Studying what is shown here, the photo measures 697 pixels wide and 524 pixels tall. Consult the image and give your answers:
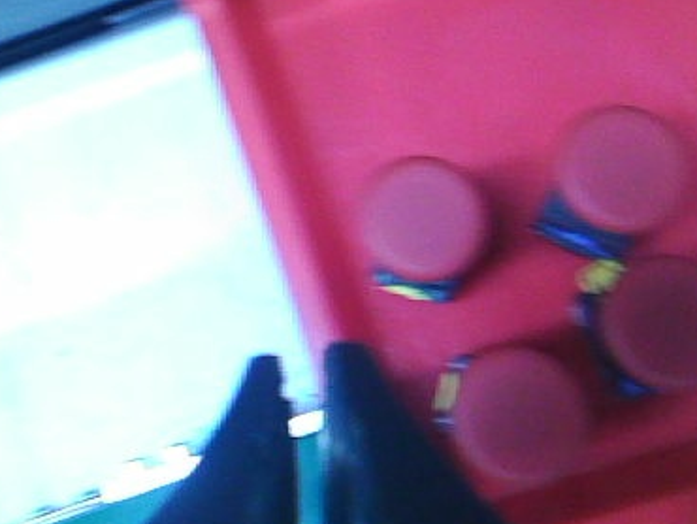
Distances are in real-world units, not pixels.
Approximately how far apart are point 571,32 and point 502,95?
36 millimetres

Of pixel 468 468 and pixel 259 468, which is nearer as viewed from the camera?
pixel 259 468

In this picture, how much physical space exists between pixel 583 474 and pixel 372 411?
0.25m

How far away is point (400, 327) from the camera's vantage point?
344mm

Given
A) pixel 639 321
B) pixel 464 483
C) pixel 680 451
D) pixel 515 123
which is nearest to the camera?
pixel 464 483

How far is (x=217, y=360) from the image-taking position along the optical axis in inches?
13.91

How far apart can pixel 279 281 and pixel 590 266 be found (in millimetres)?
115

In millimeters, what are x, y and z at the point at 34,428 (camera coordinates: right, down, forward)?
(-119, 63, 355)

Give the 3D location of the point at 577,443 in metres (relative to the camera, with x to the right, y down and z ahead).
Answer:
(0.062, 0.049, 0.261)

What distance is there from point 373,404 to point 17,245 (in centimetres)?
29.9

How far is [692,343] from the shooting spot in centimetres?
26.2

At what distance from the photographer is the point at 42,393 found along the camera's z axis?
1.170 ft

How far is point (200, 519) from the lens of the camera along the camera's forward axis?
3.13 inches

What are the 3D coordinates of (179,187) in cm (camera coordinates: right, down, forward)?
(-6.7, -2.9, 36.3)

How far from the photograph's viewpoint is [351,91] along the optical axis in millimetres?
358

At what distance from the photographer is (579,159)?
0.887 feet

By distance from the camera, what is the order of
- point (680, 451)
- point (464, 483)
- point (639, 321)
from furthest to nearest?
point (680, 451), point (639, 321), point (464, 483)

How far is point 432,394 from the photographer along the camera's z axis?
0.34 meters

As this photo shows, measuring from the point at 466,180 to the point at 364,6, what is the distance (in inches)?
4.71

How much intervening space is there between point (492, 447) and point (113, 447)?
0.514 ft

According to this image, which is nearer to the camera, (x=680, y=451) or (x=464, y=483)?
(x=464, y=483)

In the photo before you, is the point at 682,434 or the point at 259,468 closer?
the point at 259,468

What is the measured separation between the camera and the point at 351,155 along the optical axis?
0.35m
